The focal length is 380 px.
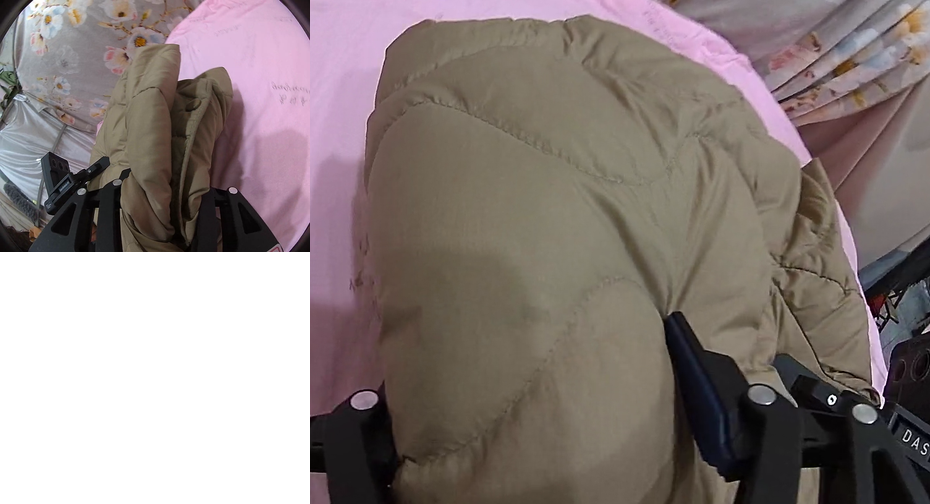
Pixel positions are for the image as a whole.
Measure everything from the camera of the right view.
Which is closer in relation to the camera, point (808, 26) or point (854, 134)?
point (808, 26)

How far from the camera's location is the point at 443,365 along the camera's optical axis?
72 millimetres

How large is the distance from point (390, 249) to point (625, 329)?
6.3cm

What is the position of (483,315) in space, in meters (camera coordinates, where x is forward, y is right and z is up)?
(0.078, -0.029, -0.014)

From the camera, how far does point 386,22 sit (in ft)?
0.896

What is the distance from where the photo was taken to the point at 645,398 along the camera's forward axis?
0.284 ft

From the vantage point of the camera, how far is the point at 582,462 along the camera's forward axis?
7.0 cm

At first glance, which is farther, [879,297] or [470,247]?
[879,297]

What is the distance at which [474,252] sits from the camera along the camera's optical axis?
8.3cm

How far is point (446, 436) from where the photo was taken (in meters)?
0.066

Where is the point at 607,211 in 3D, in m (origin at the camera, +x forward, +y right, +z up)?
(0.113, -0.003, 0.012)

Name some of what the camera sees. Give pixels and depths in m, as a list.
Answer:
- tan quilted puffer jacket (560, 253): 0.093 m

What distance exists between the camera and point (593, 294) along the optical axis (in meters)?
0.094

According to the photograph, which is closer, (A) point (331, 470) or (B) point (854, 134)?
(A) point (331, 470)

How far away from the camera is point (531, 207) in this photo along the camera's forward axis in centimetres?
9.5

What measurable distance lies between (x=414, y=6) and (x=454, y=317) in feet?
1.311

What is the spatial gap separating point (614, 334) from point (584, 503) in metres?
0.041

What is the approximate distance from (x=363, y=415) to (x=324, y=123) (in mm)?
244
